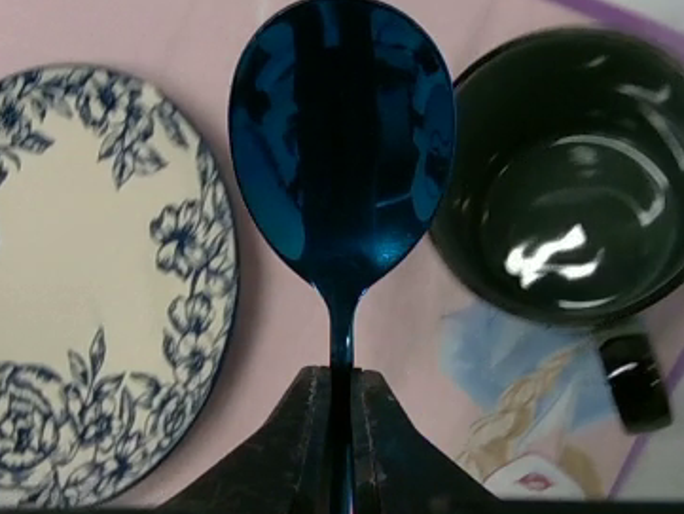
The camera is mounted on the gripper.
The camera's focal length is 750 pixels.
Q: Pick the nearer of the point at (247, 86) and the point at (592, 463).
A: The point at (247, 86).
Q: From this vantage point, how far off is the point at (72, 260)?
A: 14.4 inches.
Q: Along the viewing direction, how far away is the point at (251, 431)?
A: 12.6 inches.
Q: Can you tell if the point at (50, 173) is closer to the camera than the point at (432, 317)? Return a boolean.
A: False
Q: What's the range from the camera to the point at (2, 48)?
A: 16.0 inches.
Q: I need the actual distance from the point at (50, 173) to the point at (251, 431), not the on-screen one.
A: 6.7 inches.
